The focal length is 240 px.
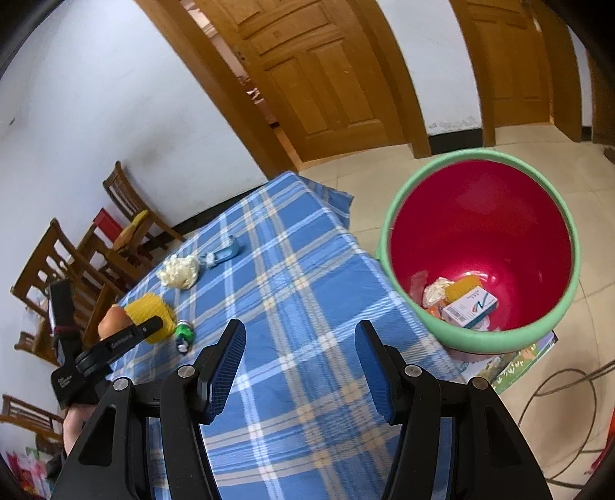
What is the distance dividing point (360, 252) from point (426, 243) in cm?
17.8

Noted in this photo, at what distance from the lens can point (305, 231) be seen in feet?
0.90

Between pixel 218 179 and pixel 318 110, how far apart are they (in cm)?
78.5

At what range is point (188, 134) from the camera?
1.18m

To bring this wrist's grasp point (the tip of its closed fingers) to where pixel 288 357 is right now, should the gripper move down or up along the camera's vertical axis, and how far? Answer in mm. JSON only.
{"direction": "down", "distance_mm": 41}

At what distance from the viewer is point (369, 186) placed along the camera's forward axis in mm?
1164

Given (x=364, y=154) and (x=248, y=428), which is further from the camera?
(x=364, y=154)

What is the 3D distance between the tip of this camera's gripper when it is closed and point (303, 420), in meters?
0.08

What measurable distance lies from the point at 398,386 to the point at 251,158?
1.44 meters

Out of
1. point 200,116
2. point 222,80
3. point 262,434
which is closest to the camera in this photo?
point 262,434

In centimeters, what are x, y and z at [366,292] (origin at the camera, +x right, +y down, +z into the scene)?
(5.3, 2.4, 19.0)

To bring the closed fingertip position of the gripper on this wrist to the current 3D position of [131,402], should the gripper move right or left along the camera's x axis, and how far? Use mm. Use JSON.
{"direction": "left", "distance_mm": 59}

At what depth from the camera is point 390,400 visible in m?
0.07

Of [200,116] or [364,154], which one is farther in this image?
[364,154]

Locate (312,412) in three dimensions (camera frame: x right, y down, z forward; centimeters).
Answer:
(0.8, 10.7, 14.7)

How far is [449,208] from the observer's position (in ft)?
0.96

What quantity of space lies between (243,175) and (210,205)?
413mm

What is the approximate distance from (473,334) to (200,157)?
5.223ft

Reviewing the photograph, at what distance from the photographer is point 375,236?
3.129 ft

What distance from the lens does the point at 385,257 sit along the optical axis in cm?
23.7

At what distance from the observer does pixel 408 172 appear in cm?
108.9

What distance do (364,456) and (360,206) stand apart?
1.09 metres

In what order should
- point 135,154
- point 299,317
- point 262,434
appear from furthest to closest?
point 135,154
point 299,317
point 262,434

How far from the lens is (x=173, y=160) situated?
133.3 centimetres

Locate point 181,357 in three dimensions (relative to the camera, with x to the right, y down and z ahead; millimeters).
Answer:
(-143, 112, 241)

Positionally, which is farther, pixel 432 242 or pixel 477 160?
pixel 432 242

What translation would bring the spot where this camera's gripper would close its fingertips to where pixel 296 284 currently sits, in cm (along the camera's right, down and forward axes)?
(-0.7, -1.6, 10.1)
